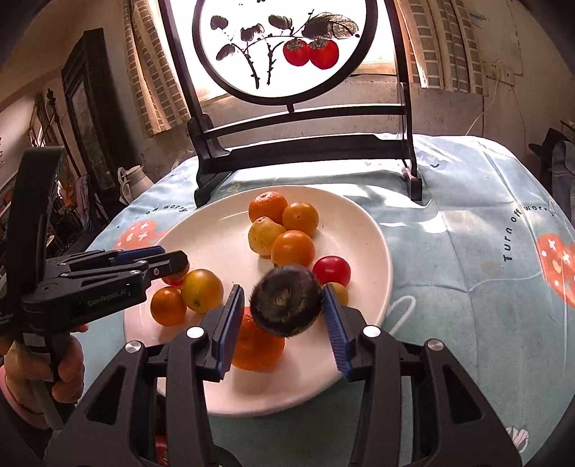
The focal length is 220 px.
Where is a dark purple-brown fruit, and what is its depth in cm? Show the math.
Location: (286, 305)
Endpoints: (260, 327), (314, 274)
Size in pixels = sqrt((314 - 260)**2 + (327 - 274)**2) = 76 px
Real size ~ 3.9 cm
Distance = focal length * real size / size in pixels = 220 * 3.9 / 76 = 11.3 cm
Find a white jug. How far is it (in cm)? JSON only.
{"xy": [133, 180], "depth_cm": 79.6}
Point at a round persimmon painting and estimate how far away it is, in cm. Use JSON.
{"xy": [293, 51], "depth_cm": 22.6}
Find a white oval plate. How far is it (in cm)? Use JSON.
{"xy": [215, 245], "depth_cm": 26.0}
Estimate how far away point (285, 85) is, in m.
0.269
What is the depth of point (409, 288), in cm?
16.1
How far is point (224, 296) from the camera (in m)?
0.198
